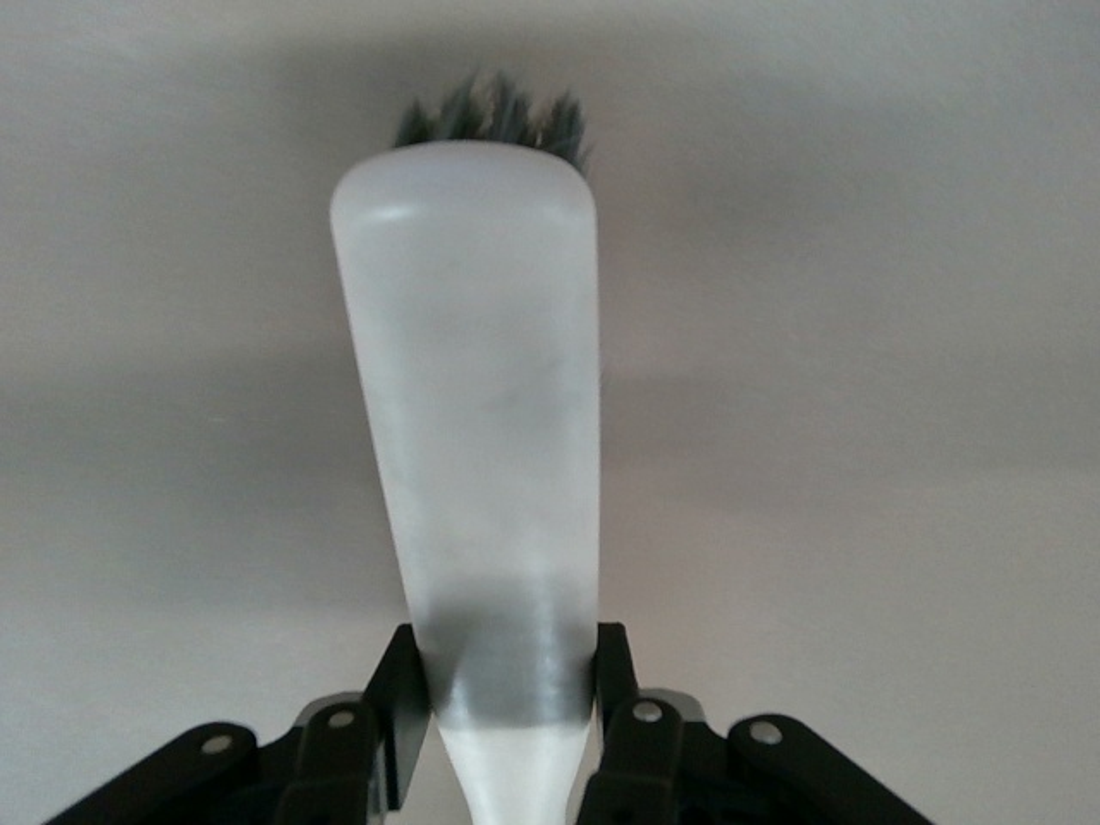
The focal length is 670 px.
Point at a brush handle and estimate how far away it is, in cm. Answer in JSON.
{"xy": [464, 239], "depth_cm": 10.7}
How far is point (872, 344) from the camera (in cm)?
19.0
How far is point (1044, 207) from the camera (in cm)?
17.1
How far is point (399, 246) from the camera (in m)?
0.107
